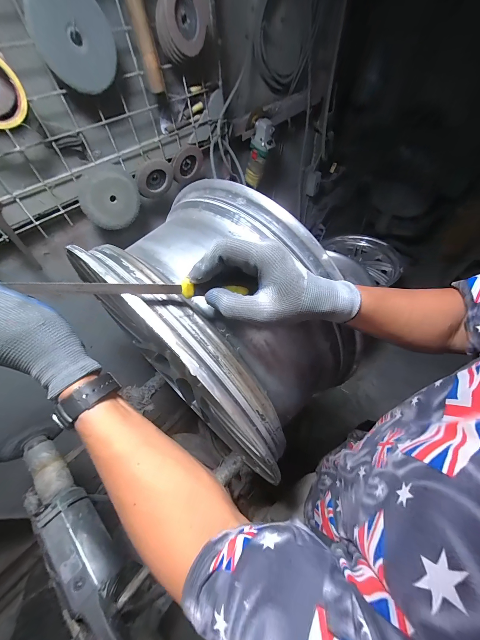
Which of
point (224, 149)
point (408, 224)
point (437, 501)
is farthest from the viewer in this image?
point (408, 224)

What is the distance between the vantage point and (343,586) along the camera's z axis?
141mm

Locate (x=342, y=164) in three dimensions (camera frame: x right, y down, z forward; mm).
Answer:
(542, -820, 1277)

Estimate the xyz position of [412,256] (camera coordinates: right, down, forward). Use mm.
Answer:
(1185, -437, 1661)

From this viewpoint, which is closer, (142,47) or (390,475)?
(390,475)

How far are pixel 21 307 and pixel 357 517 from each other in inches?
14.45

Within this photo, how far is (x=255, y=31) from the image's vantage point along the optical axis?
660 mm

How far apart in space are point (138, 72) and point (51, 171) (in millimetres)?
247

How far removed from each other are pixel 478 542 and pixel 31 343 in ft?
1.105

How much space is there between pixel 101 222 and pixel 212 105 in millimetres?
389

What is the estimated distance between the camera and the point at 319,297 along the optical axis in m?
0.248

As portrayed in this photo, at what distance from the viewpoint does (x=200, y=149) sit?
23.51 inches

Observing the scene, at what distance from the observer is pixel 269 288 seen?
23.0cm

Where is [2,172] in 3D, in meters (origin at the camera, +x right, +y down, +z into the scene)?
(-0.391, -0.243, 0.397)

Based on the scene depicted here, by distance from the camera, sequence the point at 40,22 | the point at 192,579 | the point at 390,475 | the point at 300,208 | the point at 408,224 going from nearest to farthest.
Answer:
1. the point at 192,579
2. the point at 390,475
3. the point at 40,22
4. the point at 300,208
5. the point at 408,224

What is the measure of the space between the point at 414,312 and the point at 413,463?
179 millimetres

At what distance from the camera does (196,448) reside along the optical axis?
0.669 m

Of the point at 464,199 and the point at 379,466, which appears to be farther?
the point at 464,199

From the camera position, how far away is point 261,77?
2.424 ft

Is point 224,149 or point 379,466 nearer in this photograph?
point 379,466

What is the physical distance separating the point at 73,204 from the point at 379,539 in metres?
0.663

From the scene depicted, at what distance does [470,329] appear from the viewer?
0.282 meters

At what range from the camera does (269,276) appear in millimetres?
225
